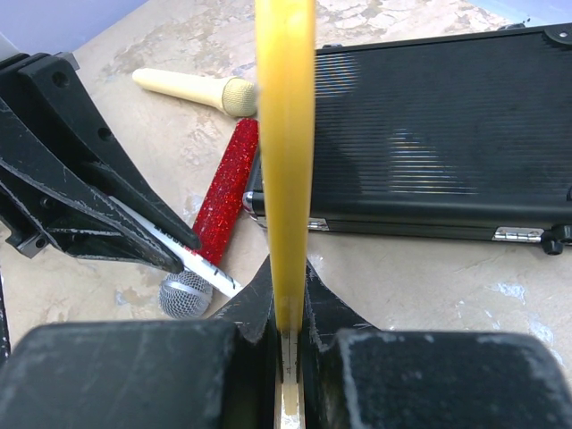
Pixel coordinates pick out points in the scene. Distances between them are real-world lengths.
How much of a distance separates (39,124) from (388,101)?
275 millimetres

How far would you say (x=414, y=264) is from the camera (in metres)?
0.317

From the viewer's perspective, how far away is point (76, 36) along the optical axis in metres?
0.675

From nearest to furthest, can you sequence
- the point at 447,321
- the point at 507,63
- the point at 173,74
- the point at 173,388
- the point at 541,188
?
the point at 173,388, the point at 541,188, the point at 447,321, the point at 507,63, the point at 173,74

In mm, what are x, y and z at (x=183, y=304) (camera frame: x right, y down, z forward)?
(-99, 76, 317)

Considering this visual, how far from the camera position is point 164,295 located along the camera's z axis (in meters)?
0.320

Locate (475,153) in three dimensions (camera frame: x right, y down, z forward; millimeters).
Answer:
(148, -54, 283)

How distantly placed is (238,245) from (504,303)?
0.253 meters

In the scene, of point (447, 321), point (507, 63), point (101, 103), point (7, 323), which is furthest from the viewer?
point (101, 103)

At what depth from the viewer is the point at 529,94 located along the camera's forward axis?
0.966 feet

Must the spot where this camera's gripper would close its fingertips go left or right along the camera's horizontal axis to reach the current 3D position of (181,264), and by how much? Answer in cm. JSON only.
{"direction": "left", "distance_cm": 6.2}

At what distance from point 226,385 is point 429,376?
0.021 m

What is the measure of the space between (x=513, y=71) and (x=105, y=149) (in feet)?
1.101

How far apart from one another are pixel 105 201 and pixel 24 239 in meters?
0.067

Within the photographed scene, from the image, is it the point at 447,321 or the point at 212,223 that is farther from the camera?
the point at 212,223

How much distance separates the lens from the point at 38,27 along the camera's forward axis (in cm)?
63.9

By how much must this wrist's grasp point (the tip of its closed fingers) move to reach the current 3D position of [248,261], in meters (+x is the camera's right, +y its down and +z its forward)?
(-0.045, 0.025, 0.216)

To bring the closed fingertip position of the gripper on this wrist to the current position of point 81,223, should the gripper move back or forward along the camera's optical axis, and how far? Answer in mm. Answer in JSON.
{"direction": "forward", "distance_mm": 47}

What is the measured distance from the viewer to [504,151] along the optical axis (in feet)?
0.909

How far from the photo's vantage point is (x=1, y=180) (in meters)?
0.171

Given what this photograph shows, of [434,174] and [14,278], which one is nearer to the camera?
[434,174]

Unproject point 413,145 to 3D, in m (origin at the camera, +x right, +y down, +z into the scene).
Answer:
(0.103, -0.064, 0.302)

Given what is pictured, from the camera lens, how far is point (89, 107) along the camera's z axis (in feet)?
0.623

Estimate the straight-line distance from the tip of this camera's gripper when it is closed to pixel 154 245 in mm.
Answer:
85

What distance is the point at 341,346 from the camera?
0.116ft

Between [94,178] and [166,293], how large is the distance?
0.509ft

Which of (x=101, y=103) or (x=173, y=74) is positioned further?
(x=101, y=103)
